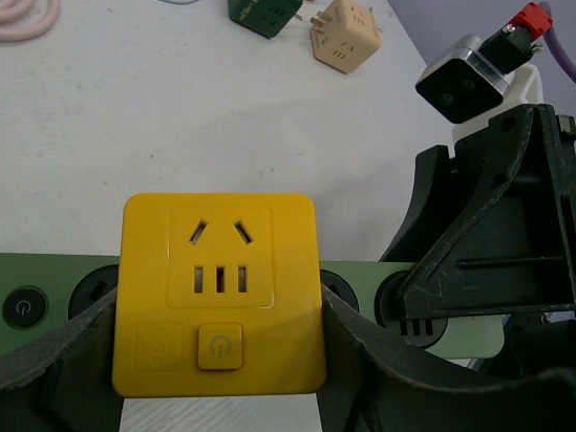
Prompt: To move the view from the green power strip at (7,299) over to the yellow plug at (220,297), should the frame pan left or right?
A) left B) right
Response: B

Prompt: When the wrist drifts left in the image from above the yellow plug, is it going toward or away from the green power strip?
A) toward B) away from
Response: A

